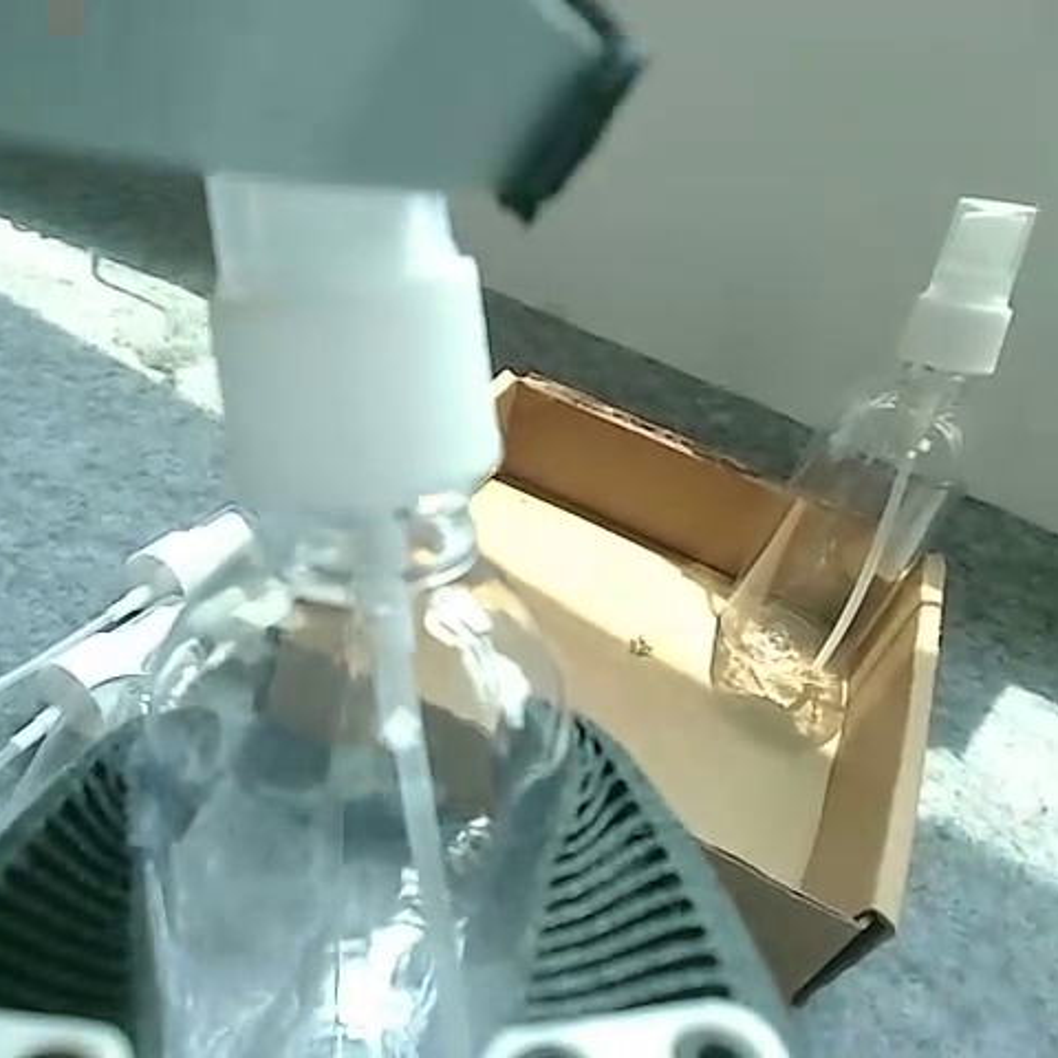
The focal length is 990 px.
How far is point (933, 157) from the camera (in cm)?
37.7
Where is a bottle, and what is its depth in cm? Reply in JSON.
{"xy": [873, 486], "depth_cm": 27.7}
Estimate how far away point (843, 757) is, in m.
0.28
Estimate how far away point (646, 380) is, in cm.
45.1
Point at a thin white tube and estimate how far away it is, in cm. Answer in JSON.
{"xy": [25, 739], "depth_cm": 23.8}
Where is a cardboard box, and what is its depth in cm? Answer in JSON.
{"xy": [622, 530], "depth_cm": 35.7}
